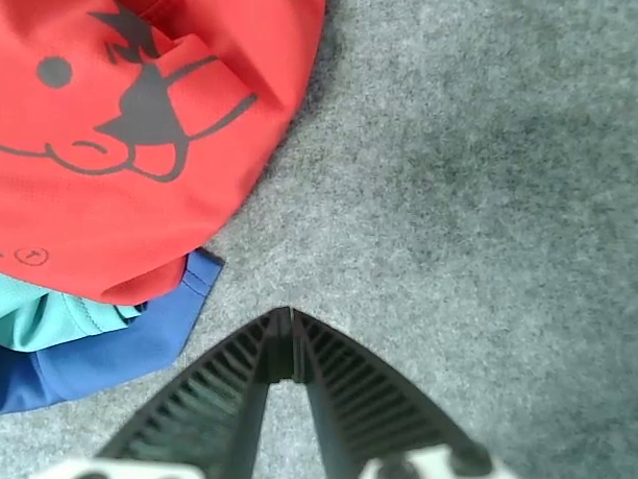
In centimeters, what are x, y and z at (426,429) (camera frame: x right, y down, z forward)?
(1.9, 3.4, 8.4)

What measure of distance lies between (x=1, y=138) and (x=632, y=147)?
0.229 m

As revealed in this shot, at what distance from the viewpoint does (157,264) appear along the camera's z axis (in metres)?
0.195

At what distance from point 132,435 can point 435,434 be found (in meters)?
0.054

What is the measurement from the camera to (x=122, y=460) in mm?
78

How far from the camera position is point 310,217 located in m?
0.212

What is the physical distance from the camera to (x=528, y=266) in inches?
7.74

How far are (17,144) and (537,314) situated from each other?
204mm

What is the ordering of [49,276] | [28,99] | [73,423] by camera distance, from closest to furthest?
[28,99]
[49,276]
[73,423]

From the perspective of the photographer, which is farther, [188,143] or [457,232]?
[457,232]

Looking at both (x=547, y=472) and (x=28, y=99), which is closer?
(x=28, y=99)

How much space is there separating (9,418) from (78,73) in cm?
20.5

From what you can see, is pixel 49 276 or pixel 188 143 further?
pixel 49 276

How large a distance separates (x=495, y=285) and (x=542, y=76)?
87mm

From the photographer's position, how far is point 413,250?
0.671 feet

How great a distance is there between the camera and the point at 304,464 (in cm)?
21.7

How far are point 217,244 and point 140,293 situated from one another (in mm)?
40

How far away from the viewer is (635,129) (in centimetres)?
18.6

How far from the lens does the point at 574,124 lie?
0.190 meters

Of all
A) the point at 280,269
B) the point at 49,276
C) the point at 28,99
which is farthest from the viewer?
the point at 280,269

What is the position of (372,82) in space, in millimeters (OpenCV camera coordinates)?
(23, -68, 204)

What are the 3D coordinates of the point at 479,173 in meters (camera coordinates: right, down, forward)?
(0.067, -0.028, 0.198)

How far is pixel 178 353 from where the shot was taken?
0.225m
